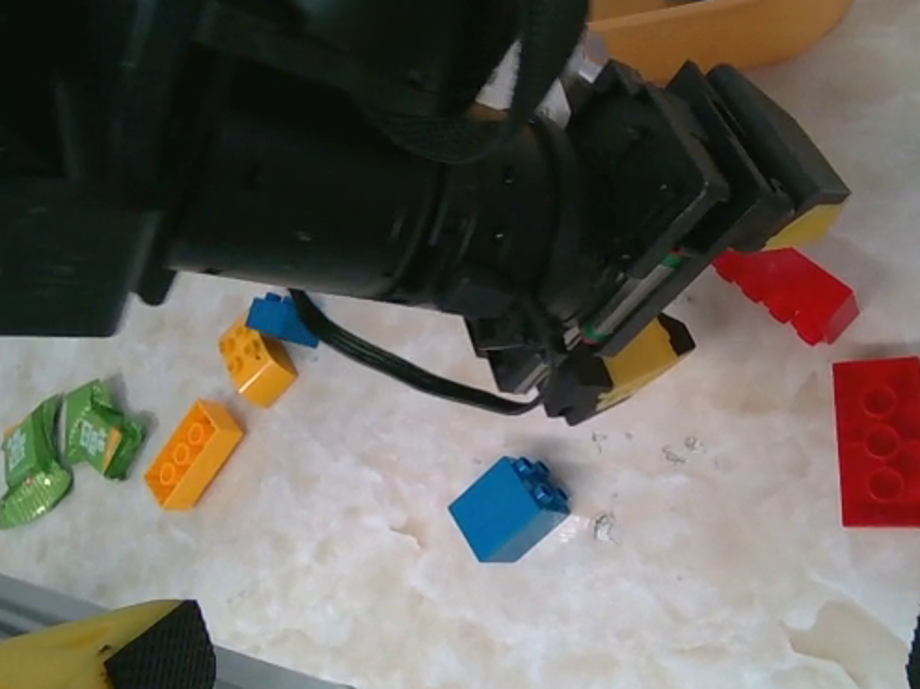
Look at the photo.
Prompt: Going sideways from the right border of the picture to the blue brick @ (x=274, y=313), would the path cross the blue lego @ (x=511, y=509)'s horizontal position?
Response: Yes

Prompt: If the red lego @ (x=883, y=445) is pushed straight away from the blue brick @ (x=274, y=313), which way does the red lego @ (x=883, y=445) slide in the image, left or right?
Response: Right

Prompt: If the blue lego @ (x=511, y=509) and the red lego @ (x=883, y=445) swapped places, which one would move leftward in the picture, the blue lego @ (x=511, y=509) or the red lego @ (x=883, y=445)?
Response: The red lego

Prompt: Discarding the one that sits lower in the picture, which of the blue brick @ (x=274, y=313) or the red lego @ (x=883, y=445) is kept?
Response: The blue brick

